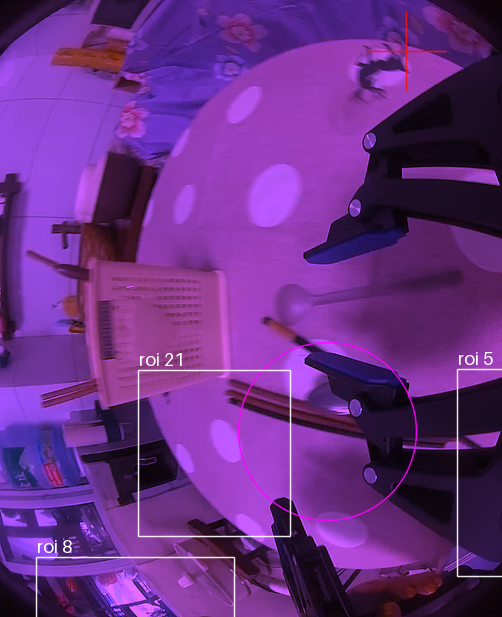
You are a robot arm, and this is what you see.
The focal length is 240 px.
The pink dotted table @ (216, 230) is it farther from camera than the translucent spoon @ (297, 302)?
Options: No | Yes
Yes
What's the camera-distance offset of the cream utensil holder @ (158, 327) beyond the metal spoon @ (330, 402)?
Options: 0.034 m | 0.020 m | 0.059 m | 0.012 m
0.059 m
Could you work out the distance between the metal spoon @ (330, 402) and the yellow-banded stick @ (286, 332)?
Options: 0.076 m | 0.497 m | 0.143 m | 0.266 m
0.076 m
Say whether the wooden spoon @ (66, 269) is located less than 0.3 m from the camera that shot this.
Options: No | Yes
Yes
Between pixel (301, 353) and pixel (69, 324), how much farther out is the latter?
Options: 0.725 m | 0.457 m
0.725 m
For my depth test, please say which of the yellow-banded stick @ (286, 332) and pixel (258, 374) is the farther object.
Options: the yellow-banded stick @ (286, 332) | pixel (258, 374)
pixel (258, 374)
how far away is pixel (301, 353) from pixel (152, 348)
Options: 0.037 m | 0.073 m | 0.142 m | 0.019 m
0.142 m
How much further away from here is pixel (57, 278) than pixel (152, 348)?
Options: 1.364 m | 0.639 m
0.639 m
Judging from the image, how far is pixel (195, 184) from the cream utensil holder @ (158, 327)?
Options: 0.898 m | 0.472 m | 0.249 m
0.249 m
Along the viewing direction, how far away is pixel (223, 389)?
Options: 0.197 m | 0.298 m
0.298 m
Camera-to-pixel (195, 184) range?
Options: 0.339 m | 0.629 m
0.339 m
